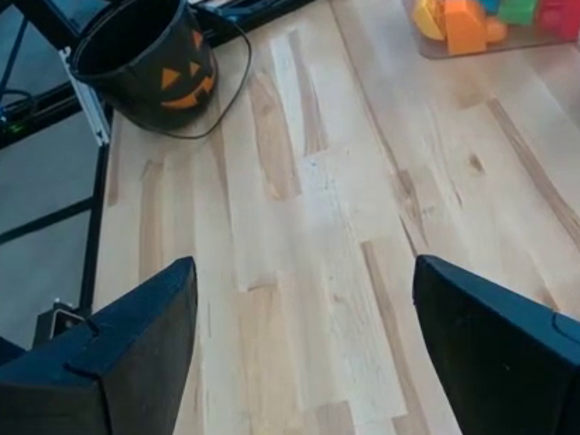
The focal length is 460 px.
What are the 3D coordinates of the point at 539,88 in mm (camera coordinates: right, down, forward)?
(248, -129, 459)

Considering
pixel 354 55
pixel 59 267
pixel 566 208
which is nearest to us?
pixel 566 208

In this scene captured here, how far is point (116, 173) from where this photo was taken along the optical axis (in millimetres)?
642

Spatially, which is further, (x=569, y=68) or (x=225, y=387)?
(x=569, y=68)

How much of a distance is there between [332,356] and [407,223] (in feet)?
0.462

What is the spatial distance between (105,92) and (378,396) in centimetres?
45.2

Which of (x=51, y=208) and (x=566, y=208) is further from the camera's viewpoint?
(x=51, y=208)

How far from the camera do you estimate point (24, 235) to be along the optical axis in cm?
206.7

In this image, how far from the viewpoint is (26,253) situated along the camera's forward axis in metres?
1.999

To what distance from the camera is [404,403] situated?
0.364m

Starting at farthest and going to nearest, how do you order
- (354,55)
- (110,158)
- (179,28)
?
(110,158) → (354,55) → (179,28)

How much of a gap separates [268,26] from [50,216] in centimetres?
177.3

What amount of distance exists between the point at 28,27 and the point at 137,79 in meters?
3.602

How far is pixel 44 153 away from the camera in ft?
7.782

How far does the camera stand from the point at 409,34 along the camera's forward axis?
0.565m

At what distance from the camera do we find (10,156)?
2.498m

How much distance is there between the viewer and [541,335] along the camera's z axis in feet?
0.227

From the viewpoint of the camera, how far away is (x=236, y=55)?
678 millimetres

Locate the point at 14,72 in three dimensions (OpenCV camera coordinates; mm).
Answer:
(-1902, -1000, 3049)

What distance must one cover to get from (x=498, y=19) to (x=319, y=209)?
10.50 inches

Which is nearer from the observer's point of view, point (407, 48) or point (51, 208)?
point (407, 48)

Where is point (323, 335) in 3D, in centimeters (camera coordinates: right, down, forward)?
(3.0, 10.5, 41.5)

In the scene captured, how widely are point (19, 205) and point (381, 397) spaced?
2327 millimetres
